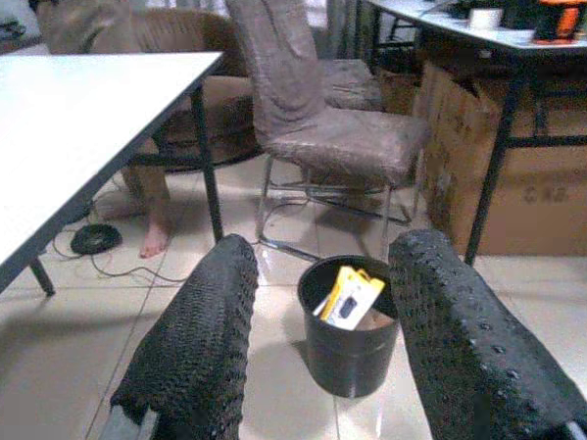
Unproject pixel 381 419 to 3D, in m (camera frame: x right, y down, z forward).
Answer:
(0.193, 0.440, 0.881)

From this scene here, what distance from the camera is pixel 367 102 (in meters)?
1.46

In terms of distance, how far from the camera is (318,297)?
38.22 inches

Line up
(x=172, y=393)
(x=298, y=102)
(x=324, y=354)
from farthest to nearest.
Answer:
(x=298, y=102) → (x=324, y=354) → (x=172, y=393)

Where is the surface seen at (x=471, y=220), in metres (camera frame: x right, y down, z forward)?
(0.537, 0.004, 1.217)

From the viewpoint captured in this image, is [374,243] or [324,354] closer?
[324,354]

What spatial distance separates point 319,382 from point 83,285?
0.78 metres

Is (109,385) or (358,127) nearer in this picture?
(109,385)

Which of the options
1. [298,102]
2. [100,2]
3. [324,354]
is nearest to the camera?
[324,354]

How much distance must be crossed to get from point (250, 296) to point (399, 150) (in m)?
1.03

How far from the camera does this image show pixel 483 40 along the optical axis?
0.95 meters

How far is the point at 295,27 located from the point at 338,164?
48.6 cm

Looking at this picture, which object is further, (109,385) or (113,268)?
(113,268)

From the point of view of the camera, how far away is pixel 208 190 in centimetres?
95.6

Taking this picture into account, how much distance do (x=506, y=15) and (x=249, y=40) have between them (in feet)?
2.27

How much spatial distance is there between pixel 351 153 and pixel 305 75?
372mm

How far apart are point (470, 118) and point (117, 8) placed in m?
1.01

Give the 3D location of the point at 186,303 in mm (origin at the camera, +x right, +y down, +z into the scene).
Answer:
(-19, 15, 70)

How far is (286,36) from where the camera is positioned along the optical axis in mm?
1207

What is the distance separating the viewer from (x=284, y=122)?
1.21 m

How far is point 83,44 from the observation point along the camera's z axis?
1085 mm

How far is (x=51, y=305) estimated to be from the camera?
115.4 cm

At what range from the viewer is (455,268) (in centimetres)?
7.8
